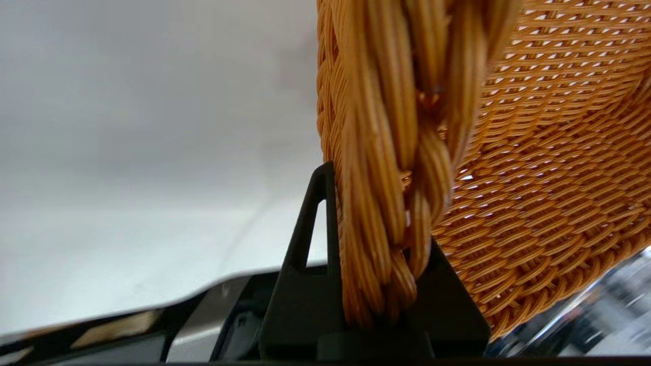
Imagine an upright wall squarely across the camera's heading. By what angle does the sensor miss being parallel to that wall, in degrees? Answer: 41 deg
